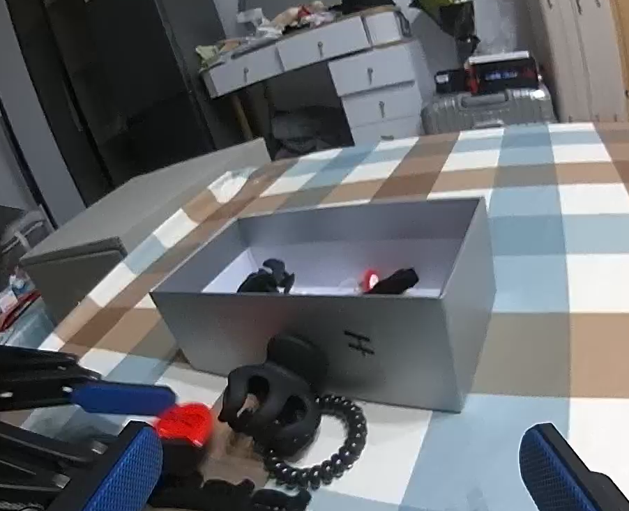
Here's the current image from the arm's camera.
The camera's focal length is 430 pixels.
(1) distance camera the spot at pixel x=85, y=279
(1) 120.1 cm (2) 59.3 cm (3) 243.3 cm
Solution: (2)
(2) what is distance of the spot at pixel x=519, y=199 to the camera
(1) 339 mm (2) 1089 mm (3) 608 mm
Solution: (1)
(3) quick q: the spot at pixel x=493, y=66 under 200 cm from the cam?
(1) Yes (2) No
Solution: (1)
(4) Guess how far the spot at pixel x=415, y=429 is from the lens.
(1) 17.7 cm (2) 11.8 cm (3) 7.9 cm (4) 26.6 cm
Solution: (1)
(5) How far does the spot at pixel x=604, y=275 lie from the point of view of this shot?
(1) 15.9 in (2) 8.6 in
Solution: (2)
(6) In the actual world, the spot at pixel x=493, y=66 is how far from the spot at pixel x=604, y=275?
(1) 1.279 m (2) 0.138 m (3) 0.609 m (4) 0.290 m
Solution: (1)
